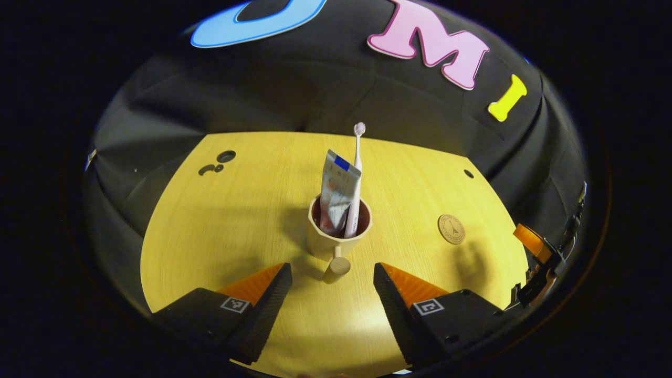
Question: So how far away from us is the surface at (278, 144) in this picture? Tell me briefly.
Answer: Around 16.8 in.

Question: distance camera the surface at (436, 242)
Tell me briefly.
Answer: About 11.5 in from the camera.

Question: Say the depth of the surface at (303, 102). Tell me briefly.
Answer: About 13.7 in from the camera.

